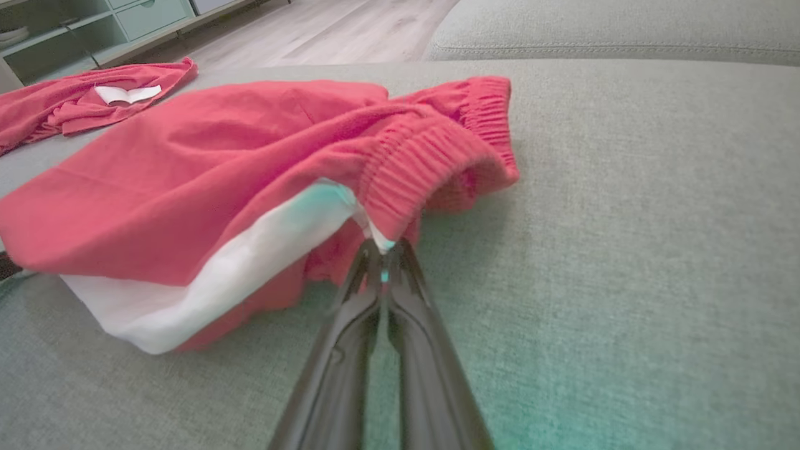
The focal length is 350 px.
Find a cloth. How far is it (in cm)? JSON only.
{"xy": [172, 177], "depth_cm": 15.7}
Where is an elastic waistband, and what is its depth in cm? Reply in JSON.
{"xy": [423, 171], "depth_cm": 10.2}
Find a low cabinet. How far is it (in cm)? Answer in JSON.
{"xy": [100, 5], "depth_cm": 163.8}
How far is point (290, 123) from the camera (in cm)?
17.0
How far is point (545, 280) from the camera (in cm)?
13.4
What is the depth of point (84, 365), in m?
0.15
